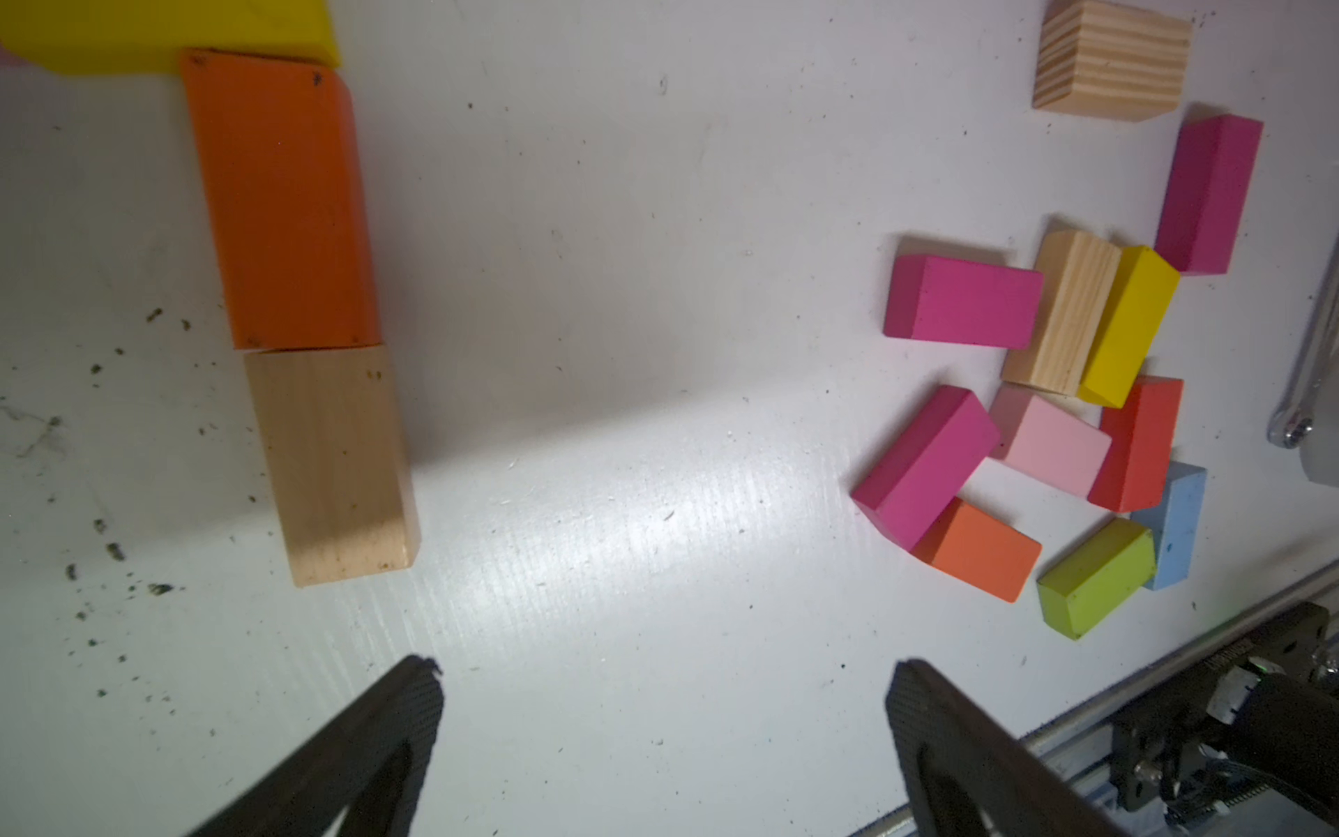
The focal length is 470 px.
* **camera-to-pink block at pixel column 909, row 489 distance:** 181 millimetres
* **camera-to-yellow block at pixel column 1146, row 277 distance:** 198 millimetres
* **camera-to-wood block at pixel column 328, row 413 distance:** 120 millimetres
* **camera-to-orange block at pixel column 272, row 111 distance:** 105 millimetres
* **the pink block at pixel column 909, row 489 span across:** 31 millimetres
